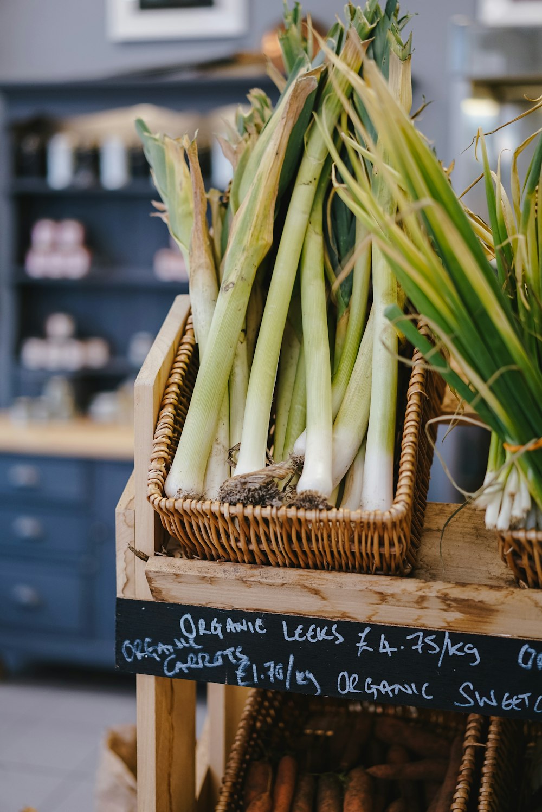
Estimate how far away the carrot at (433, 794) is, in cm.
92.0
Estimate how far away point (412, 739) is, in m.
0.982
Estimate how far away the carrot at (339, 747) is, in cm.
99.8
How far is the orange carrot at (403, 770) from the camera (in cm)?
93.3
